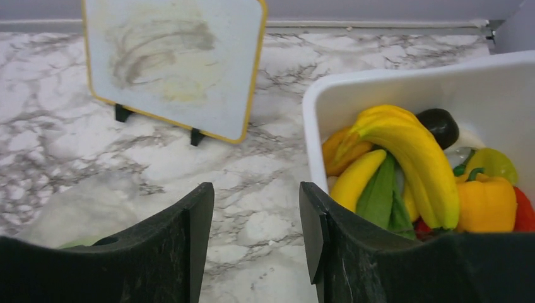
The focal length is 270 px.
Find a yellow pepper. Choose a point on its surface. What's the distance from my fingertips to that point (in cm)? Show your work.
Where the fingertips would meet: pixel (256, 187), depth ≈ 14.9 cm
Yellow pepper: pixel (487, 196), depth ≈ 31.5 cm
Forward = object depth - fingertip depth = 31.5 - 14.9 = 16.6 cm
Right of the fingertips ≈ 26.1 cm
Down from the fingertips ≈ 3.1 cm
Straight-line distance = √(forward² + right² + down²) = √(16.6² + 26.1² + 3.1²) = 31.1 cm
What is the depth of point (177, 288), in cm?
8.9
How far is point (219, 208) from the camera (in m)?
0.427
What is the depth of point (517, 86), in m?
0.341
